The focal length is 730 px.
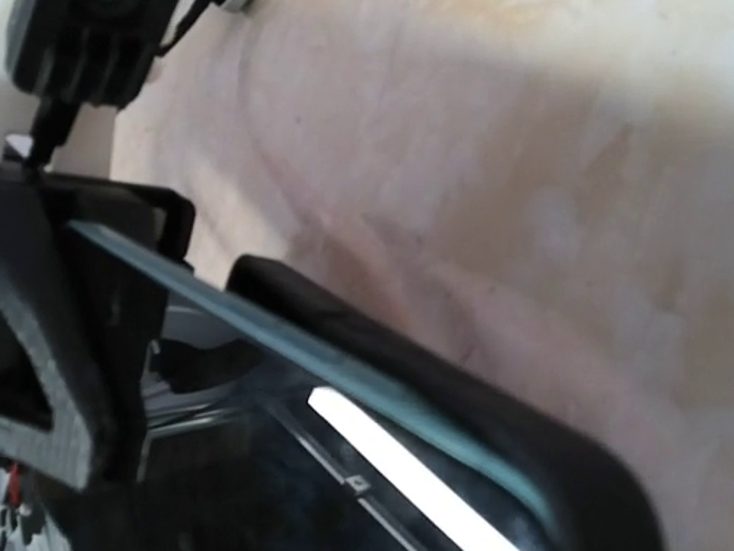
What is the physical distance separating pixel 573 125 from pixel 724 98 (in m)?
0.04

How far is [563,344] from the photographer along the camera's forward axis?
15.3 centimetres

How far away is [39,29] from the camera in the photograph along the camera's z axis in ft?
0.51

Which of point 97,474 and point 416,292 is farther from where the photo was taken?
point 416,292

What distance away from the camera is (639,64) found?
14.6 centimetres

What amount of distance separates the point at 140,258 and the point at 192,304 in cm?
2.3

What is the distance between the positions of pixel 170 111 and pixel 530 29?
0.851 ft

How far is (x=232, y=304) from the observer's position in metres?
0.10

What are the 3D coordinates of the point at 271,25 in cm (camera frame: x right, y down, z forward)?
(-4.0, -10.5, 29.6)

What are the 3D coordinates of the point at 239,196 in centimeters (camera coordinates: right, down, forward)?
(-5.2, -3.2, 29.4)

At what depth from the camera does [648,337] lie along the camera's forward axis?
0.14 m

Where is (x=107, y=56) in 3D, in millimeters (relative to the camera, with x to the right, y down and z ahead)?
(-62, -53, 167)

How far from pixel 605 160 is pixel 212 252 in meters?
0.20

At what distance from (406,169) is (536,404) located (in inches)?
3.19

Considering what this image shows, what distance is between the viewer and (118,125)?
1.545 ft

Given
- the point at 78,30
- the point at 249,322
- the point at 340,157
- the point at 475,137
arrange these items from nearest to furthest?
the point at 249,322 < the point at 78,30 < the point at 475,137 < the point at 340,157

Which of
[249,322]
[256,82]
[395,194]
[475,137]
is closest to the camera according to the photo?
[249,322]

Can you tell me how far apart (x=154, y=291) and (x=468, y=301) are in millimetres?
82

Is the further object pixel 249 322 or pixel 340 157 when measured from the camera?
pixel 340 157

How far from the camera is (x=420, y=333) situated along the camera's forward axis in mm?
191

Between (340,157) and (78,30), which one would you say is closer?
(78,30)

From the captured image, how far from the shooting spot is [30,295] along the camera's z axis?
14.3cm

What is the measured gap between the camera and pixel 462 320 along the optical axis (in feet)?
0.59
